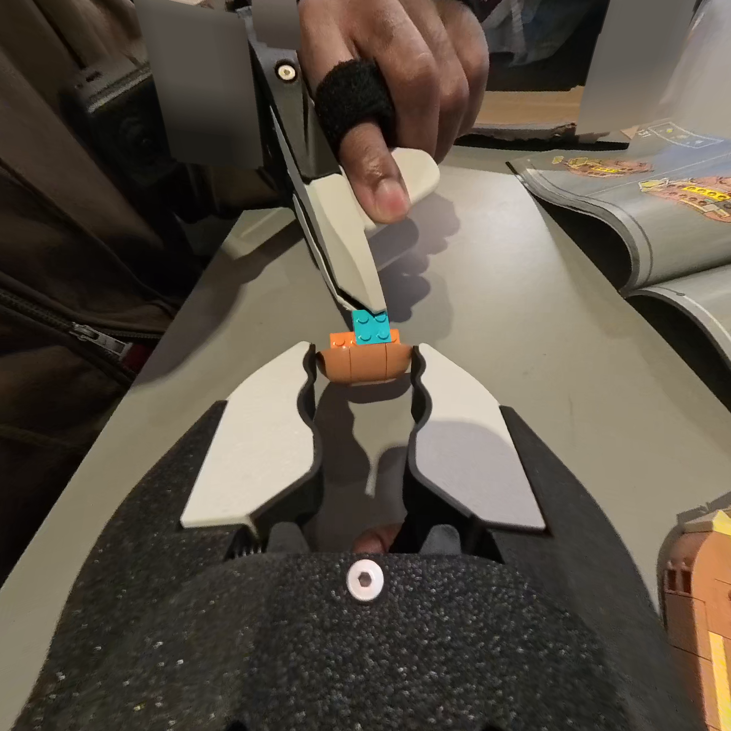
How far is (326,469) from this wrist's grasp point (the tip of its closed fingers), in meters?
0.07

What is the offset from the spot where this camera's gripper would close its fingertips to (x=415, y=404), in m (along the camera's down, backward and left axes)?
(0.022, 0.037, -0.018)

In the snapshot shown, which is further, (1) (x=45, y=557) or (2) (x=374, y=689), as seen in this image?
(1) (x=45, y=557)

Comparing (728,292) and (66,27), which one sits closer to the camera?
(728,292)

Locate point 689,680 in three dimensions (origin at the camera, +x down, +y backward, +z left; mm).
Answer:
(102, -100, -105)

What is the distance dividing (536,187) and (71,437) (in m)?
0.38

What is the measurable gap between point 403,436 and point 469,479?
0.330ft

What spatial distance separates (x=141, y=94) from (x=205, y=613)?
202 millimetres

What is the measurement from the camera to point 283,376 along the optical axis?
0.10 meters

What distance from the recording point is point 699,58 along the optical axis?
304 millimetres

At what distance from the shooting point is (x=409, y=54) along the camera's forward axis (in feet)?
0.39

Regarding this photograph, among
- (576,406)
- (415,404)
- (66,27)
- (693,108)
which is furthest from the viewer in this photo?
(693,108)

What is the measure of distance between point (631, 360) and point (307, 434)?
0.599 ft

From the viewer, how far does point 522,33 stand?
1.102 ft

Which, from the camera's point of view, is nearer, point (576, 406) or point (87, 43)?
point (576, 406)

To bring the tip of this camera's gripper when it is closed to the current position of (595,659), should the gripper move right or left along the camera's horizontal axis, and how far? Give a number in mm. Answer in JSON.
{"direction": "right", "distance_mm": 32}

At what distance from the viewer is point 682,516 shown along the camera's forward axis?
5.09 inches

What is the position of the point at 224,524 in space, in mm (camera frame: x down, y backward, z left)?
(32, -61, 28)

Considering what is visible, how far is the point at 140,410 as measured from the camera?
0.22 meters

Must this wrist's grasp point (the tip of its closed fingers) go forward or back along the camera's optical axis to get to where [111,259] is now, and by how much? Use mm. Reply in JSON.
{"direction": "forward", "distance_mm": 88}

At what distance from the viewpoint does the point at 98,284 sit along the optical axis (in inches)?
8.88

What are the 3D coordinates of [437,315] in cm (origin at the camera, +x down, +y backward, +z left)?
(-3.4, -20.8, -4.9)

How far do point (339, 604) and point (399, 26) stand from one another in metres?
0.18

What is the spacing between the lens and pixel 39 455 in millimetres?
186

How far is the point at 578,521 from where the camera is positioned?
0.208 ft

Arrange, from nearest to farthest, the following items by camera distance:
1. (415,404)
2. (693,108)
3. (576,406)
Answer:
(415,404) → (576,406) → (693,108)

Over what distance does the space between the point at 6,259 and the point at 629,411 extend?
13.77 inches
